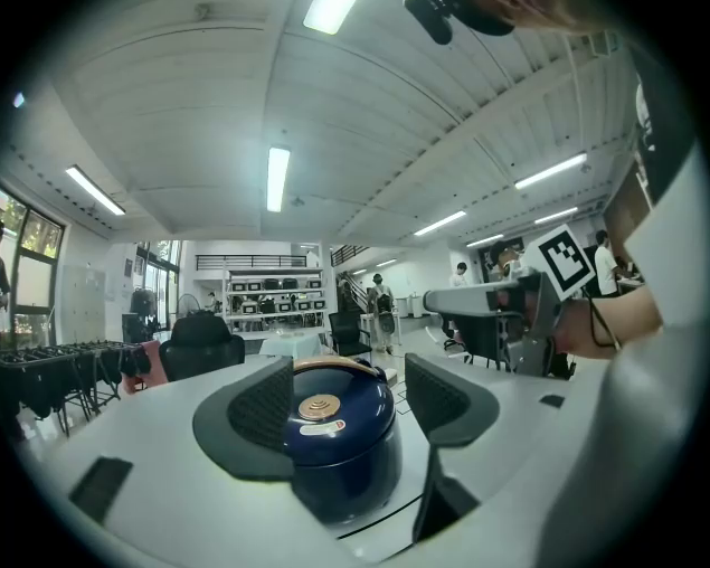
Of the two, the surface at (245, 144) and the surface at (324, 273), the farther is the surface at (324, 273).
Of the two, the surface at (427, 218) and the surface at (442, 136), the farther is the surface at (427, 218).
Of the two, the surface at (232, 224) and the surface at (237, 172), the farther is the surface at (232, 224).
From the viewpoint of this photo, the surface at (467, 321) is 0.18 m away.
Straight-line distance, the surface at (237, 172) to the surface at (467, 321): 2.61 m.
